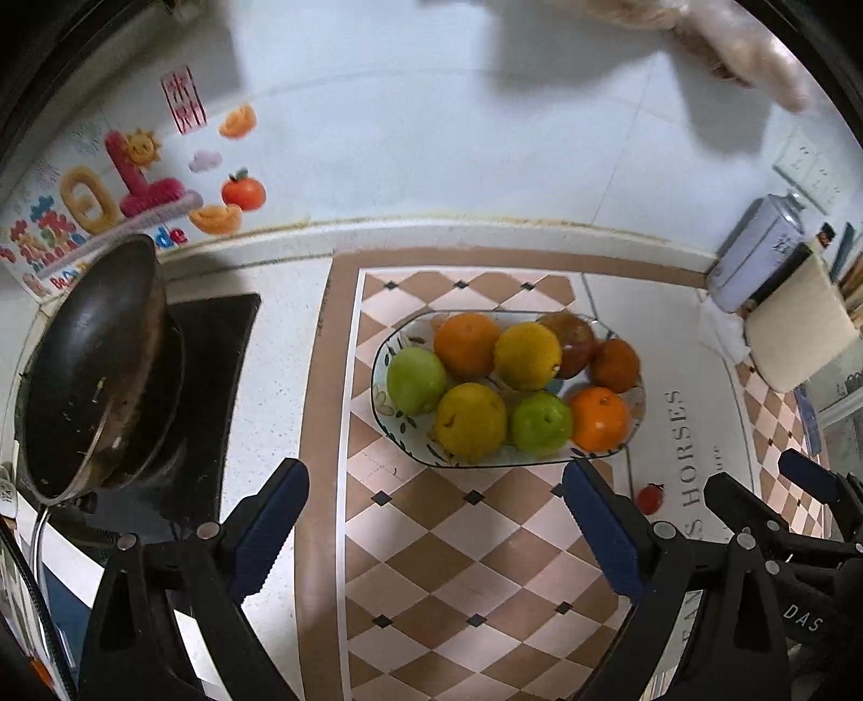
### Looking at the yellow fruit near column 528, row 351, how wide is it? Report lengths in centimeters. Tell me briefly.
Looks like 5.5 cm.

